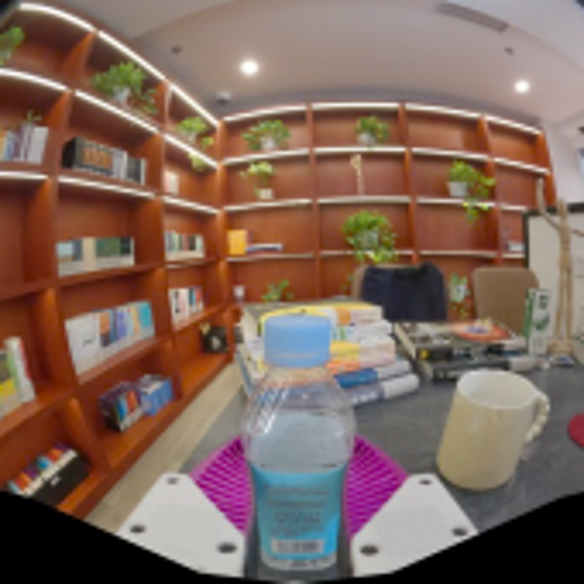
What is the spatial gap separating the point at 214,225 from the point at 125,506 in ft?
7.50

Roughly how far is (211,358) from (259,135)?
6.665 feet

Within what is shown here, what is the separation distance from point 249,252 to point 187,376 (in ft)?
3.84

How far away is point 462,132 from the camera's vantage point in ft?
7.19

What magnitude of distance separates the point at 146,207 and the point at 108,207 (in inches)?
9.76

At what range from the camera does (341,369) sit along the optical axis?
384mm

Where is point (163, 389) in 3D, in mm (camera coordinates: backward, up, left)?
(-1730, -616, 832)

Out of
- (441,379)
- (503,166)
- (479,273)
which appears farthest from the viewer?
(503,166)

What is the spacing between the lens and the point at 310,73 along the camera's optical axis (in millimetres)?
1913

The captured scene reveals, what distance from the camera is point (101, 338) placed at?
4.262 ft

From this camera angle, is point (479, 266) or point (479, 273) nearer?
point (479, 273)

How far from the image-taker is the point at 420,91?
200.6cm

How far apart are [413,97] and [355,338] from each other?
2637mm

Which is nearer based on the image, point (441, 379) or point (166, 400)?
point (441, 379)

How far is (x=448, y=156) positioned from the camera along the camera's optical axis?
2.15 meters

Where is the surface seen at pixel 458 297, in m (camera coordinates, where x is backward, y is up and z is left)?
(-2.285, -0.025, -1.420)

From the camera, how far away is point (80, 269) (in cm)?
121.6

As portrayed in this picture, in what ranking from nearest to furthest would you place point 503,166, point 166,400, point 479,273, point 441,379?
1. point 441,379
2. point 479,273
3. point 166,400
4. point 503,166

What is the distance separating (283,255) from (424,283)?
5.247ft

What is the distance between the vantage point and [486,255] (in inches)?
89.50

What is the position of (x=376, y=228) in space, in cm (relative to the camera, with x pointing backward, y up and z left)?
(-225.3, 50.4, -65.4)

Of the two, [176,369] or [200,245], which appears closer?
[176,369]

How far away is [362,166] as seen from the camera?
7.823ft
